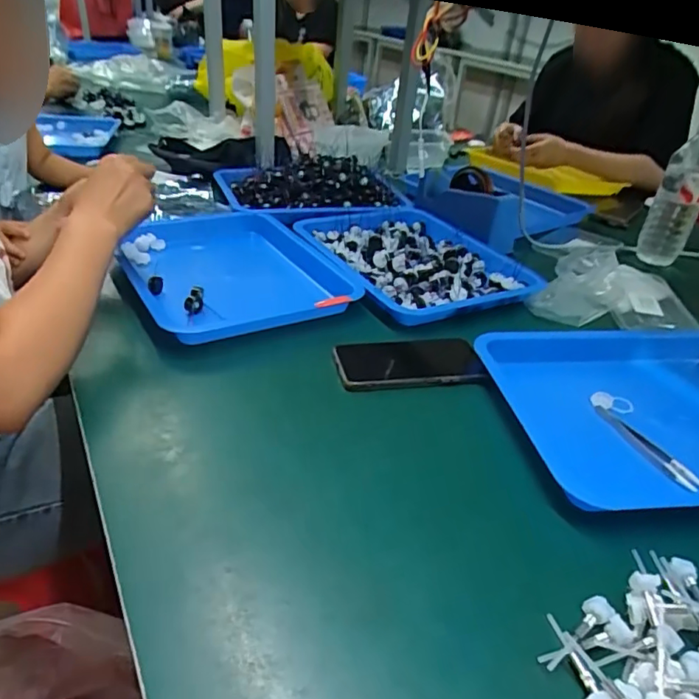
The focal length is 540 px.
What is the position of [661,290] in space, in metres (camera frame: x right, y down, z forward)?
(0.456, -0.086, 0.809)

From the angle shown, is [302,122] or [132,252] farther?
[302,122]

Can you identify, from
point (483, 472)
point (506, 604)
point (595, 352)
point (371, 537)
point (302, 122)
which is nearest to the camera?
point (506, 604)

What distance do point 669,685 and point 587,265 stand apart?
1.732 feet

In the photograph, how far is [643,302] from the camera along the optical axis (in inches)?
31.29

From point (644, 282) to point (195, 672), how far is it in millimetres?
778

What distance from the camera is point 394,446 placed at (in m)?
0.50

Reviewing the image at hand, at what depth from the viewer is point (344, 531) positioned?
1.372ft

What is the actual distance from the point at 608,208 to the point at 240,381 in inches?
38.11

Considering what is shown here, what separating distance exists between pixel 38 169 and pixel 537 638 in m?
1.04

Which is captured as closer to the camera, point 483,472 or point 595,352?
point 483,472

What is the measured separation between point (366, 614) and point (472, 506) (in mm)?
138

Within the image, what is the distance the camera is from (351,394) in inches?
22.17

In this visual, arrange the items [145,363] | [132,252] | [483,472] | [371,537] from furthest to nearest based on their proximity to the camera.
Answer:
1. [132,252]
2. [145,363]
3. [483,472]
4. [371,537]

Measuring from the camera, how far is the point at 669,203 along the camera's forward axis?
88.2 centimetres

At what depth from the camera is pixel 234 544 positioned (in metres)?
0.40

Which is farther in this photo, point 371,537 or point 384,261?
point 384,261

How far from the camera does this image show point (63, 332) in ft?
1.69

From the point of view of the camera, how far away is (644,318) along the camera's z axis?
2.510ft

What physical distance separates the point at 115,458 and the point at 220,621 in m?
0.18

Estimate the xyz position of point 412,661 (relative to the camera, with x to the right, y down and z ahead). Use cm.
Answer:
(4.0, 19.8, 33.6)

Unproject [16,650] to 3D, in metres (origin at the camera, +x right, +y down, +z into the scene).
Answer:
(-0.369, 0.334, 0.575)

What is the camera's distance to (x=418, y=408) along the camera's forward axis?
1.825 feet
